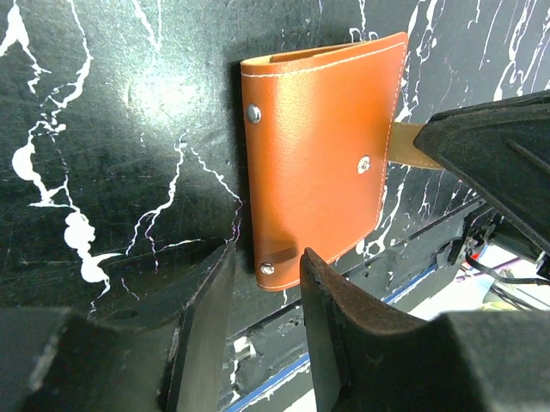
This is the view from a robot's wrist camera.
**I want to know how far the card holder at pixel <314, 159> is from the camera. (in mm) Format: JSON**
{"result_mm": 131}

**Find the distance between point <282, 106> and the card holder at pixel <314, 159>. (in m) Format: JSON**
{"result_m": 0.028}

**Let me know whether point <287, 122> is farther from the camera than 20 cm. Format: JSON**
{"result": false}

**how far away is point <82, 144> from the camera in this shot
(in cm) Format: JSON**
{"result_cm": 9.4}

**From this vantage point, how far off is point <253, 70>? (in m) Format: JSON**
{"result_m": 0.105}

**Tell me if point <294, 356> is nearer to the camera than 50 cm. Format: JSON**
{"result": true}

